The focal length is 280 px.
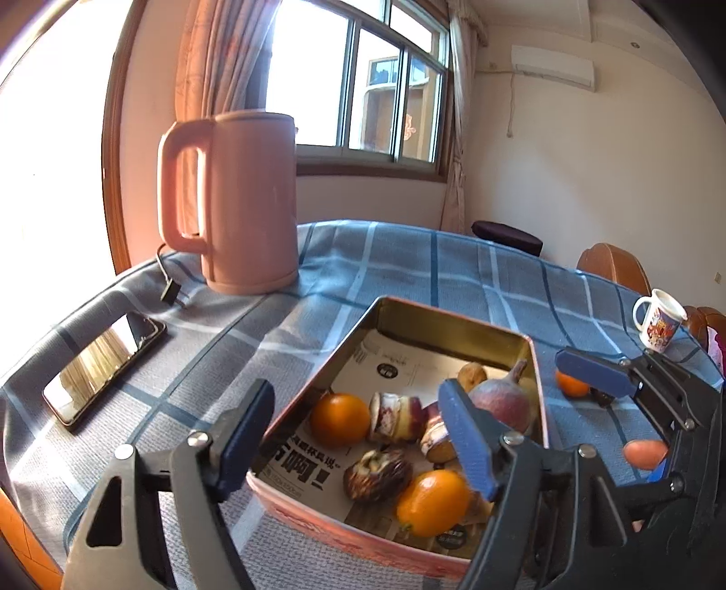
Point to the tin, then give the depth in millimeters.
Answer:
[453,317], 236 millimeters

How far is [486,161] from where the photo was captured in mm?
2075

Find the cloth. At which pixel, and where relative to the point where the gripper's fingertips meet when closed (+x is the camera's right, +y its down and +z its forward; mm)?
(408, 258), offset (80, -112, 274)

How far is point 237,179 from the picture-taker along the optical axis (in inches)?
10.64

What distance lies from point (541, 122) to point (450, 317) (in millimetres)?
2599

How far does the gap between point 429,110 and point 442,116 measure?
0.384 feet

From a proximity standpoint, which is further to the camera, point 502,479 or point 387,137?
point 387,137

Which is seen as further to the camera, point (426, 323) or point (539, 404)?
point (426, 323)

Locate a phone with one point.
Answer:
(105, 363)

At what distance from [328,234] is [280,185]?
0.143 meters

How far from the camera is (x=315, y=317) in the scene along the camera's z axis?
0.292 metres

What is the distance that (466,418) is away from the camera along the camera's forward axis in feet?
0.282

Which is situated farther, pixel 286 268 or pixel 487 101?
pixel 487 101

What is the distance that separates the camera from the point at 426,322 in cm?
25.1

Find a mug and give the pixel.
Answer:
(660,320)

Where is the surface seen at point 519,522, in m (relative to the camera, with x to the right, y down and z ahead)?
(0.038, 0.049, 0.042)

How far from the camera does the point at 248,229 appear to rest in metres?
0.304

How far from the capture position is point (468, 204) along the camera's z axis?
2346 mm

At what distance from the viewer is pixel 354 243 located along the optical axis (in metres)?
0.424

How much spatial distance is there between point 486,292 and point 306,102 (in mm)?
1272

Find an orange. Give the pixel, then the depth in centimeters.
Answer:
[339,419], 14.7 centimeters

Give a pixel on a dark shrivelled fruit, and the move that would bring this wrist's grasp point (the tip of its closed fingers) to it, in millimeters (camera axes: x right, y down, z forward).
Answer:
(377, 474), offset (11, 45, -13)

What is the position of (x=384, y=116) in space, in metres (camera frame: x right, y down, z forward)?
(0.192, -1.258, 1.473)
